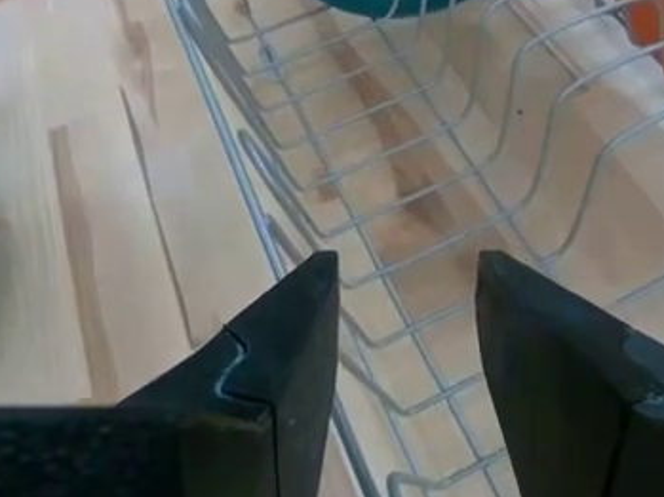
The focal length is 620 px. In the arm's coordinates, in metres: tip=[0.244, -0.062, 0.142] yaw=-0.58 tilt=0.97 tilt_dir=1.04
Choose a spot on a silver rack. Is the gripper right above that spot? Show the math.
Silver rack: at (527, 197)
Going straight down, the gripper lands at: (432, 453)
Gap right in the picture ~ 0.051 m
Gap up in the picture ~ 0.110 m
Picture right, in the arm's axes = (cos(yaw), sin(yaw)) = (cos(-0.58), sin(-0.58)) = (0.836, -0.548)
Picture up, in the arm's axes = (-sin(yaw), cos(yaw)) = (0.548, 0.836)
Move = gap right * picture right + gap up * picture up = 0.051 * (0.836, -0.548) + 0.110 * (0.548, 0.836) = (0.103, 0.064) m
Goal = tip + move = (0.244, -0.062) + (0.103, 0.064) = (0.347, 0.002) m
Distance to move = sqrt(0.103**2 + 0.064**2) = 0.121 m
Lined up (within 0.02 m)? 0.121 >= 0.02, so no
